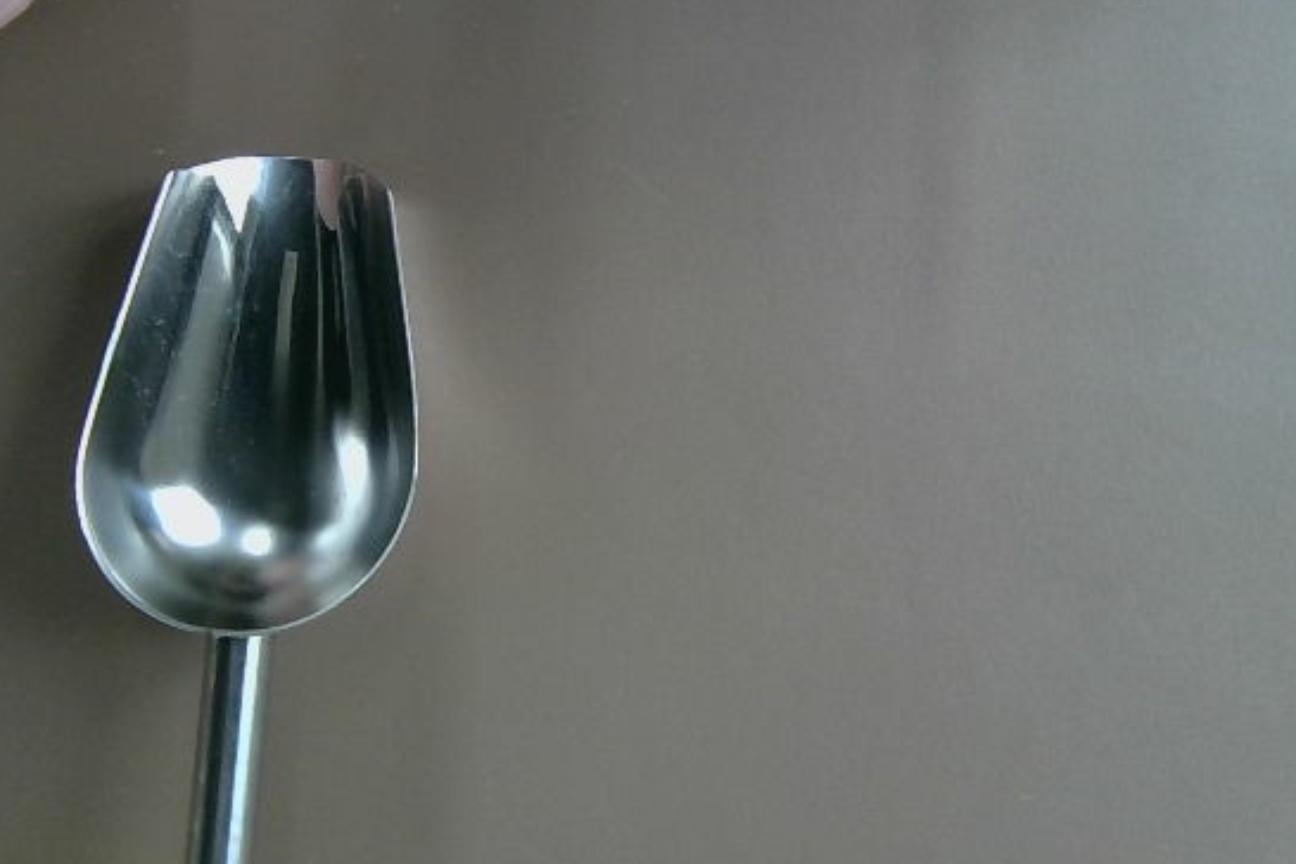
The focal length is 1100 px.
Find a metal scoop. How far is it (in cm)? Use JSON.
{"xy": [255, 411], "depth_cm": 33.9}
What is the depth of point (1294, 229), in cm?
35.9
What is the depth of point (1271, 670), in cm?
36.1
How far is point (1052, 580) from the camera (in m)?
0.361
